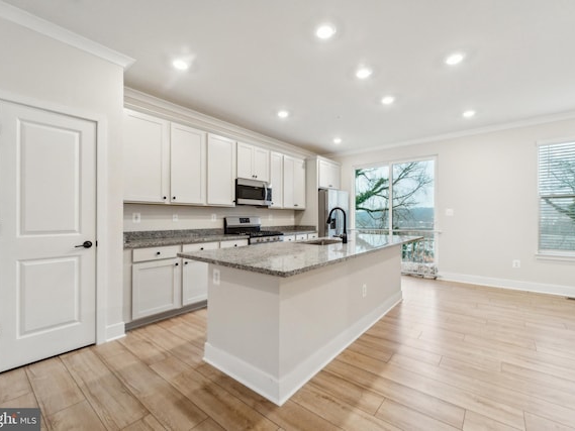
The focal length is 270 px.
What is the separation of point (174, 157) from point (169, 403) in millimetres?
2586

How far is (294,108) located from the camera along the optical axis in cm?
362

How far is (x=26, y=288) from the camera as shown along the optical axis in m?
2.06

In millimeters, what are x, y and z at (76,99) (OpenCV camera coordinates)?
(-1754, -967, 2281)

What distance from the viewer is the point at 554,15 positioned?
1890 mm

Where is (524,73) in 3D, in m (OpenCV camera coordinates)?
(2.40, -1.44, 2.65)

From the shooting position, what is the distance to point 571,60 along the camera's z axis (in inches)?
95.2

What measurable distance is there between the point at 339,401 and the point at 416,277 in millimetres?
3811

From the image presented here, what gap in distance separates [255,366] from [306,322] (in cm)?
44

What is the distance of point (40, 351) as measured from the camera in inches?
83.5

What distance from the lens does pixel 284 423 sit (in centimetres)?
145

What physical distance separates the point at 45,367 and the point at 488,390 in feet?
10.2

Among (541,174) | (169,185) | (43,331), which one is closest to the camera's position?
(43,331)

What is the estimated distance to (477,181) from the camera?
439 cm

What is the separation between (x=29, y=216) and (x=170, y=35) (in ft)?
5.82

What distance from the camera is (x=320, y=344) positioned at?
6.59 feet

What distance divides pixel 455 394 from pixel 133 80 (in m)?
3.94

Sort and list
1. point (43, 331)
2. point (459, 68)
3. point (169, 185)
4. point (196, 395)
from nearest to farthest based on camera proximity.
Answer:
point (196, 395)
point (43, 331)
point (459, 68)
point (169, 185)

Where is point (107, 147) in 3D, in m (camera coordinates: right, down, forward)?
(-1.60, -0.61, 2.44)

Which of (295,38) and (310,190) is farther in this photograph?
(310,190)

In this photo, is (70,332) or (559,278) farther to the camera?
(559,278)

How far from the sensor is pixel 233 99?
335 cm

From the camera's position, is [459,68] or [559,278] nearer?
[459,68]
